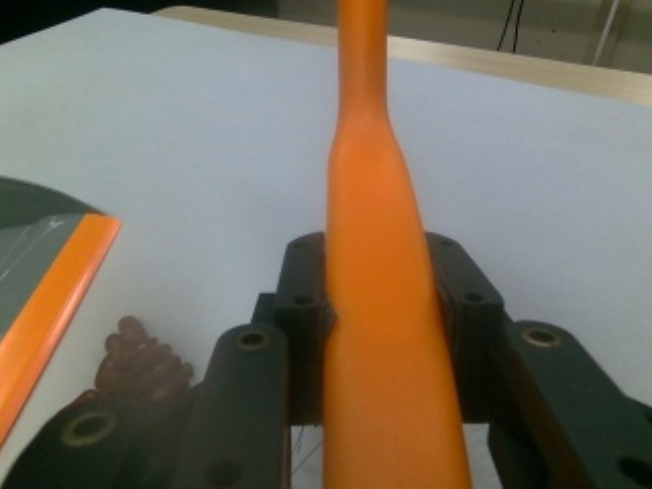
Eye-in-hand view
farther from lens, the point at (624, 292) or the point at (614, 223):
The point at (614, 223)
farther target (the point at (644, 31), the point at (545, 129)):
The point at (644, 31)
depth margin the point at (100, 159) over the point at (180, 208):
4.2 centimetres
